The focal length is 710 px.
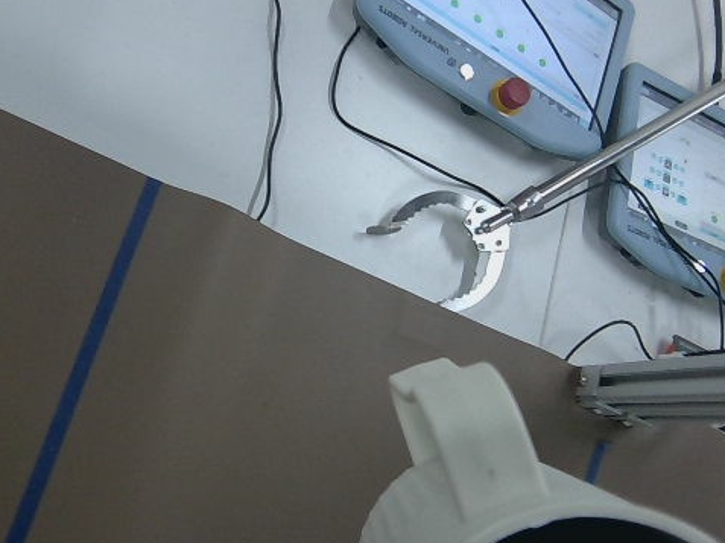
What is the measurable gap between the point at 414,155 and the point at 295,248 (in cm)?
23.2

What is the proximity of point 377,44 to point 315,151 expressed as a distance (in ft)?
0.44

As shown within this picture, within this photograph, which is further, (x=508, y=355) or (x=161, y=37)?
(x=161, y=37)

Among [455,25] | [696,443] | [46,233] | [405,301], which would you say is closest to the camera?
[46,233]

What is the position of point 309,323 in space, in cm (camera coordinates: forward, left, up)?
(49.6, 3.8, -3.6)

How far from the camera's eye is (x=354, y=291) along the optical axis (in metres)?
0.52

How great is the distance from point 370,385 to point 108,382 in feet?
0.59

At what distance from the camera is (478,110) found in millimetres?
701

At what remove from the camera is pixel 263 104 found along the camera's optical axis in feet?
2.07

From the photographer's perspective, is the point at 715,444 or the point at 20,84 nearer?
the point at 20,84

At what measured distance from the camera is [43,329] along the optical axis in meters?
0.42

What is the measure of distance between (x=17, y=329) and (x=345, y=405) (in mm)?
220

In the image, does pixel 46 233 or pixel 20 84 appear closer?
pixel 46 233

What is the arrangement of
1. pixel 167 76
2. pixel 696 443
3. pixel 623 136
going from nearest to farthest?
1. pixel 167 76
2. pixel 696 443
3. pixel 623 136

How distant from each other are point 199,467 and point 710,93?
69.2cm

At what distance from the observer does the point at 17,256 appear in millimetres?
420

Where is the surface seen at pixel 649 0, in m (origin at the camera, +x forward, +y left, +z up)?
(0.882, -0.347, 0.328)

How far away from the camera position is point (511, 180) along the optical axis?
734 millimetres

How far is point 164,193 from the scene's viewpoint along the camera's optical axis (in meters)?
0.47

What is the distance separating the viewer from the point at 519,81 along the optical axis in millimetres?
698

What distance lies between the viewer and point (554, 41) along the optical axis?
2.483ft

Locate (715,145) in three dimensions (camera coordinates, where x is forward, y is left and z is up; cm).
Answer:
(84.0, -40.6, 14.5)

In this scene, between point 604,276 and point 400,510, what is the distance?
24.92 inches
